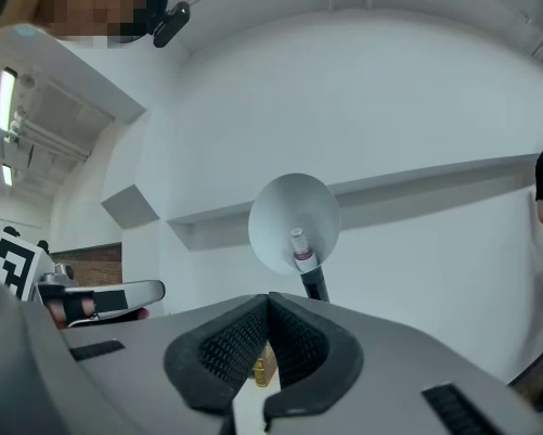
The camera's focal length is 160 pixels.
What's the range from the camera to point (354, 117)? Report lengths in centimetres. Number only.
55.0
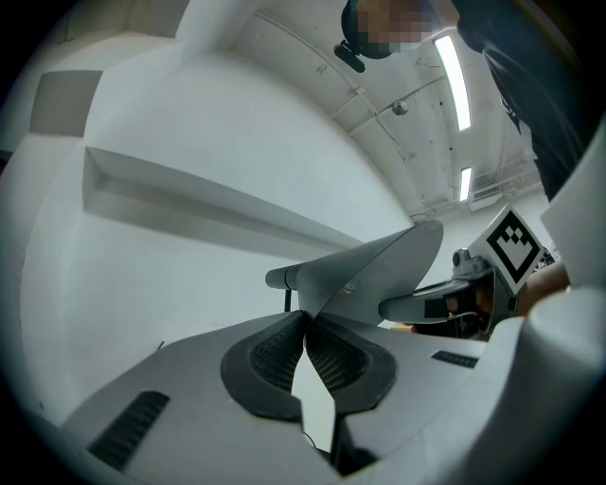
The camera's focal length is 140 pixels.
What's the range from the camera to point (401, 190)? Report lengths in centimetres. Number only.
259.6
